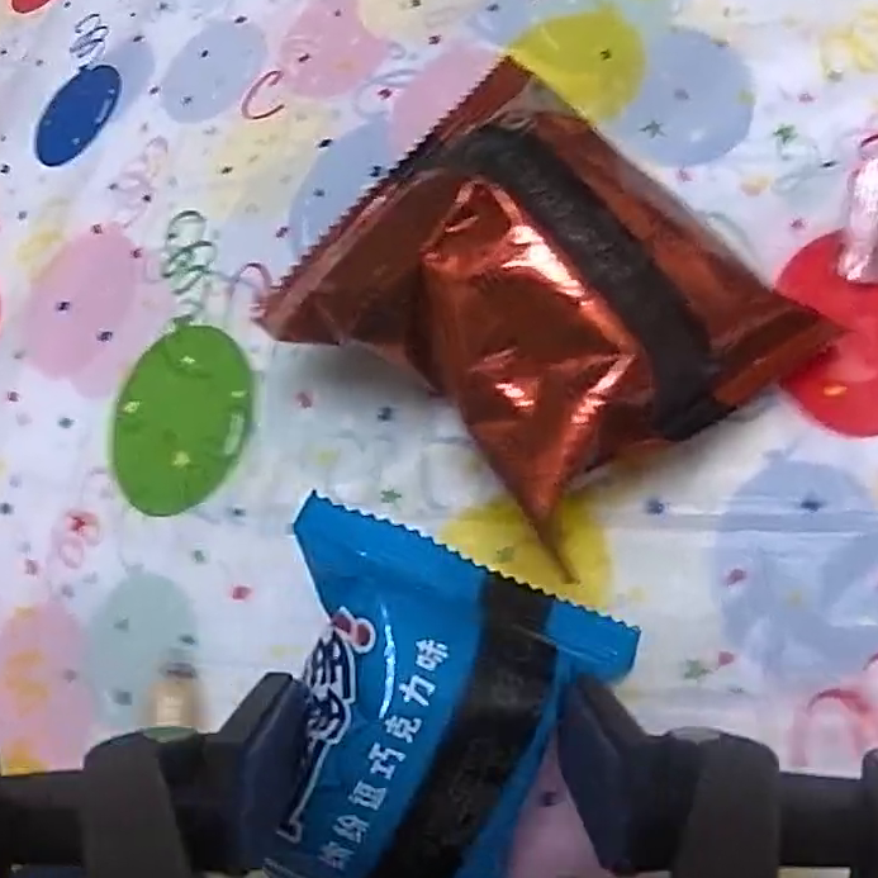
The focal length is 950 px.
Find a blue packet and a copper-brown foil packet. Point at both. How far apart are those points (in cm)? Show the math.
Blue packet: pixel (437, 672), depth ≈ 13.9 cm
Copper-brown foil packet: pixel (515, 265), depth ≈ 17.0 cm
Difference across the image ≈ 6.9 cm
Depth difference = 17.0 - 13.9 = 3.1 cm
Total distance = √(difference across the image² + depth difference²) = √(6.9² + 3.1²) = 7.6 cm
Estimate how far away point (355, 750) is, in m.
0.14
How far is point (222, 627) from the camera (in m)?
0.21
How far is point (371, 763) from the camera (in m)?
0.14
